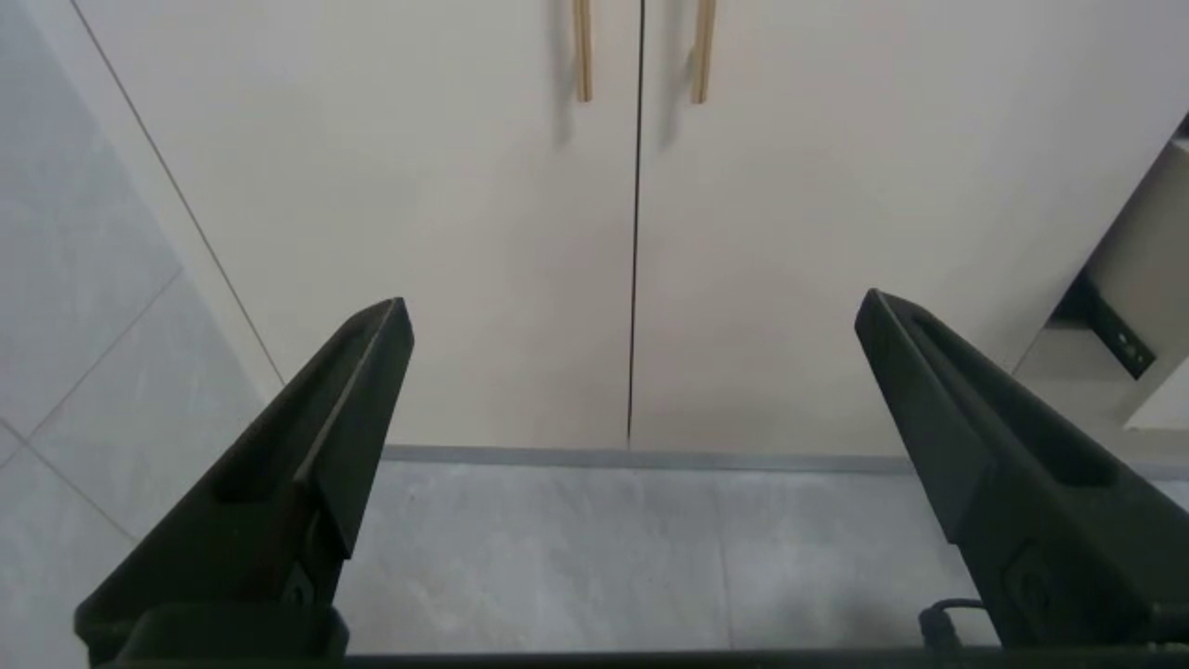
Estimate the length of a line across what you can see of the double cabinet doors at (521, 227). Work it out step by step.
Actual span ≈ 76.5 cm
Edge pixels: (201, 227), (1106, 227)
Apparent span = 1106 - 201 = 905 px
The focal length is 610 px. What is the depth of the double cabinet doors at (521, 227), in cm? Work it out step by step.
Depth = focal length × actual span / apparent span = 610 × 76.5 / 905 = 51.6 cm
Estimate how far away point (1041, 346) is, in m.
0.576
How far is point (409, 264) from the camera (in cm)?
55.1
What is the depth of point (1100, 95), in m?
0.412
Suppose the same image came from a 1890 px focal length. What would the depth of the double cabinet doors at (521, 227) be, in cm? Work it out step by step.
Depth = focal length × actual span / apparent span = 1890 × 76.5 / 905 = 159.8 cm
